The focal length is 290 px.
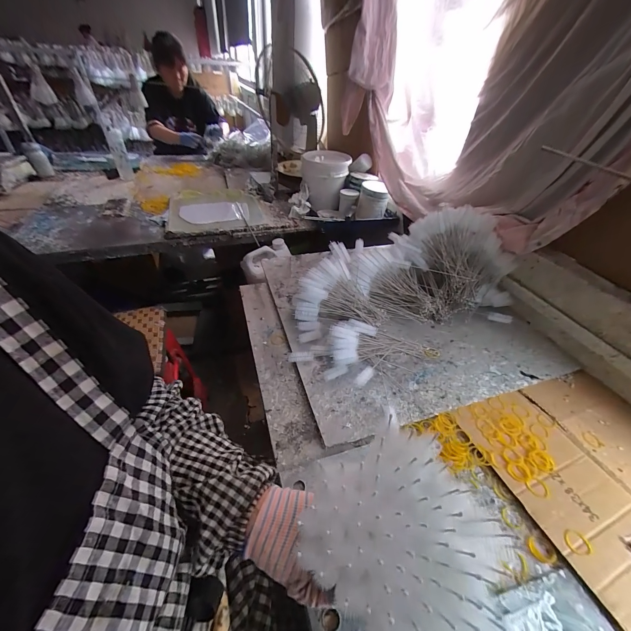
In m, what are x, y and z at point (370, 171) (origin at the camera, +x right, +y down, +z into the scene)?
(0.217, -0.568, 1.124)

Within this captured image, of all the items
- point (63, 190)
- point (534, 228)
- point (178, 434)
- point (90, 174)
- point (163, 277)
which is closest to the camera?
point (178, 434)

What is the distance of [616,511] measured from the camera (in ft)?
1.339

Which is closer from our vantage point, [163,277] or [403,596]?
[403,596]

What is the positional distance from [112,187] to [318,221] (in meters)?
0.885

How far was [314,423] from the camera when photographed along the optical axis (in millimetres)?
502

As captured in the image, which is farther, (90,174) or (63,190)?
(90,174)

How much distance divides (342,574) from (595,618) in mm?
372

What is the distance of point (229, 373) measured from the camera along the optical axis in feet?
4.500

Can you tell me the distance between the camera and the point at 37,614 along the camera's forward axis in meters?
0.161

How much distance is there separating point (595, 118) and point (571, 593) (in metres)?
0.733

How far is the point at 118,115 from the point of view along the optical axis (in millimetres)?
2018

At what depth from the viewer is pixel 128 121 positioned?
2.000 meters

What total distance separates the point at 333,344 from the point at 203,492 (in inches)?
13.85

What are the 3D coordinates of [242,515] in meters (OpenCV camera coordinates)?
(-0.072, 0.196, 0.279)

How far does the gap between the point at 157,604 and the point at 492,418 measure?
0.531 metres

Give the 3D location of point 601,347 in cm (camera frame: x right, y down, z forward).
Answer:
(55.9, 6.2, 55.8)

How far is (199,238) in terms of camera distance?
38.20 inches

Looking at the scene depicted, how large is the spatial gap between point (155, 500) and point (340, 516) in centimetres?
15.1

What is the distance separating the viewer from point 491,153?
0.732 meters

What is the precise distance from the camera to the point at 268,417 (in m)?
0.506

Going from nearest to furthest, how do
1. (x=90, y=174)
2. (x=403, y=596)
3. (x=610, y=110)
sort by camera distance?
(x=403, y=596), (x=610, y=110), (x=90, y=174)

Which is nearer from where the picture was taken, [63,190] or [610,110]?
[610,110]
